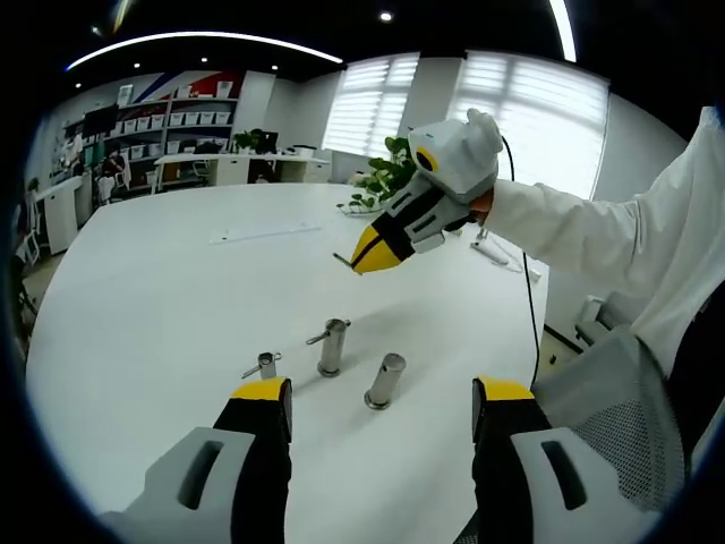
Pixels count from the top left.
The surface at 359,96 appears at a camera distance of 304.6 cm.
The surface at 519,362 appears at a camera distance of 32.4 cm.
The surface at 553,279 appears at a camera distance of 192.1 cm.
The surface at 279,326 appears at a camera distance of 27.6 cm.
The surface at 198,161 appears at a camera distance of 282.2 cm.
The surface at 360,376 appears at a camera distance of 24.6 cm.
